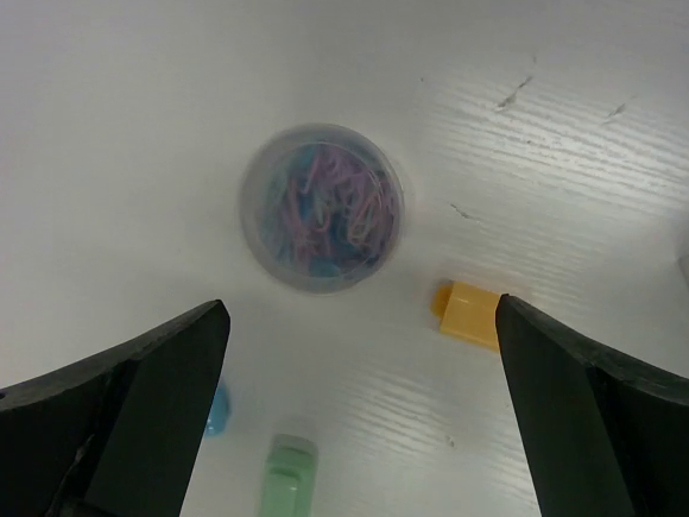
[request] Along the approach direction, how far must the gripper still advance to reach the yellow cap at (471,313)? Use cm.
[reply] 2.2 centimeters.
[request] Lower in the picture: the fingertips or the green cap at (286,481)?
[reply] The green cap at (286,481).
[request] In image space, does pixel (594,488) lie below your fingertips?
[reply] Yes.
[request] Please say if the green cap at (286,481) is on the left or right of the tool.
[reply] Left.
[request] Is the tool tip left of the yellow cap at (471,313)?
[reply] Yes.
